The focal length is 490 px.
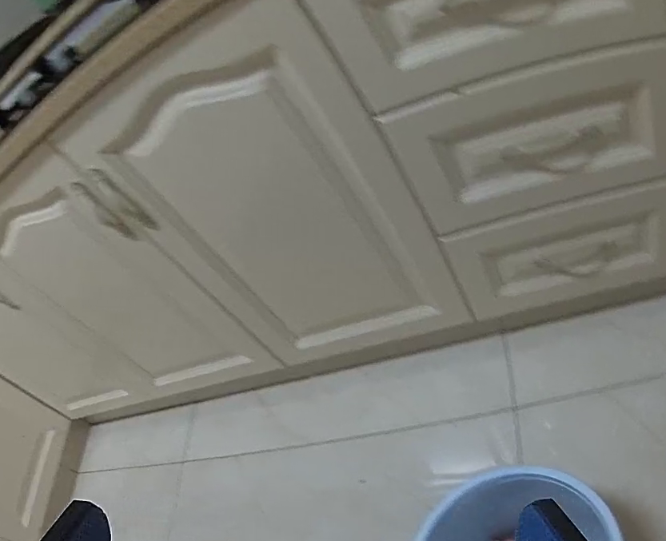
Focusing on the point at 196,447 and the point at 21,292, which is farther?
the point at 196,447

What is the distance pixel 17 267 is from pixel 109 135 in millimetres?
383

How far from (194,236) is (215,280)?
4.01 inches

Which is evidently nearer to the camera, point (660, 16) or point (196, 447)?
point (660, 16)

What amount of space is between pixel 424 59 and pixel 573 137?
217 mm

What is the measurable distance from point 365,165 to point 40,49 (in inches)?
20.40

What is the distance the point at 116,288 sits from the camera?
0.83 m

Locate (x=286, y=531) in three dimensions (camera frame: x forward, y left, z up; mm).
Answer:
(832, 86, -489)

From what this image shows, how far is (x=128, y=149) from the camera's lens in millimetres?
612

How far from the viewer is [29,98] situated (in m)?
0.66

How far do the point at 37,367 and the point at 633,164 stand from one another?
1.29 m

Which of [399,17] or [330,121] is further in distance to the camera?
[330,121]

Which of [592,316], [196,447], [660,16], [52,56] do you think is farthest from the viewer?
[196,447]

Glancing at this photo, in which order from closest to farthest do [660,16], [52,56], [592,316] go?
[660,16] → [52,56] → [592,316]

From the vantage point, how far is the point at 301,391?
1.03 meters

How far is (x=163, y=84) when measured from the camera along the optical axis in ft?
1.78

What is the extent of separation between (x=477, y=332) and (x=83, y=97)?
763mm

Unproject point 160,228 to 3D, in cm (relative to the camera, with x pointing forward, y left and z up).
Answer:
(72.2, 26.1, 7.1)

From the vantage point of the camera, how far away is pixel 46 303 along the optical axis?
86.2 centimetres

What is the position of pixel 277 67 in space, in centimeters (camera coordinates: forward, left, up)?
(53.2, 6.1, 23.6)

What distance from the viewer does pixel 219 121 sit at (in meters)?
0.59

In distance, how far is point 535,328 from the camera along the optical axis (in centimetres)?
87.1

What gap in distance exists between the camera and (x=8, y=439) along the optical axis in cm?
104.9
